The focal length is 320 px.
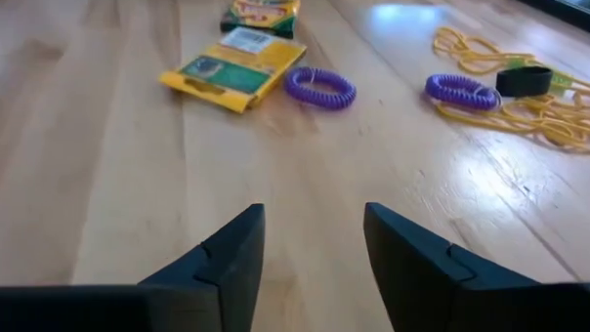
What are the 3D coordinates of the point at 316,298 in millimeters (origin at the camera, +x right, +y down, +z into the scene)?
(9, 55, 133)

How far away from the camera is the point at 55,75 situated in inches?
9.00

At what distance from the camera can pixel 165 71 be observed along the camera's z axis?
0.815ft

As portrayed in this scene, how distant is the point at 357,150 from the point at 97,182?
0.490ft

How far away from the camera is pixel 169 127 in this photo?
201 mm

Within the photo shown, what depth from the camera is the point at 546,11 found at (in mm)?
491

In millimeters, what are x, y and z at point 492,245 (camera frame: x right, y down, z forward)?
(101, 41, 163)

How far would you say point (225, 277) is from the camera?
61 millimetres

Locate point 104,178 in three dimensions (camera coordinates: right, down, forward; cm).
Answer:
(-10.1, 0.6, 16.6)

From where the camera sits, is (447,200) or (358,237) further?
(447,200)

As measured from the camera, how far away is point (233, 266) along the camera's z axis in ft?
0.216

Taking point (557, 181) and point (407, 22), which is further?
point (407, 22)

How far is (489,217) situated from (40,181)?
0.239 metres

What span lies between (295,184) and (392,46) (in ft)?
0.747

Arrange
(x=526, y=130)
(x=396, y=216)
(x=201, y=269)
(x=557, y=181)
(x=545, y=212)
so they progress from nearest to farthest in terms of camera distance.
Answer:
(x=201, y=269)
(x=396, y=216)
(x=545, y=212)
(x=557, y=181)
(x=526, y=130)

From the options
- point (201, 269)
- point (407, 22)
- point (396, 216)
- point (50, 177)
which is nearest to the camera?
point (201, 269)

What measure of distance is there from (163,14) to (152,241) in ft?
0.915

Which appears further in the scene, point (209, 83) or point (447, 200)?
point (209, 83)

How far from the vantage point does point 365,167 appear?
19.4 cm

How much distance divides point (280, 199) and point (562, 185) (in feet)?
0.596

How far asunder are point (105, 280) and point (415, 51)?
1.083ft

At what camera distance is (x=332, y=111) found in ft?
0.766

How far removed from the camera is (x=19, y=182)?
0.158m
